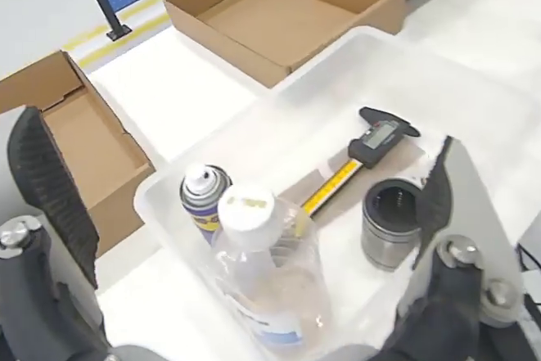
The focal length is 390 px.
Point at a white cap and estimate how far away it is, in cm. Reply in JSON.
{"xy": [249, 219], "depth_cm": 19.5}
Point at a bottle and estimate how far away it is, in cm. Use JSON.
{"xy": [268, 259], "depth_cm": 20.1}
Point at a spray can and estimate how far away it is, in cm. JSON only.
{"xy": [205, 183], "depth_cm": 30.5}
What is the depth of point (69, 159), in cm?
51.4
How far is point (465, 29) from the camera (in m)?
0.536
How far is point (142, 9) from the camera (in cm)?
254.9
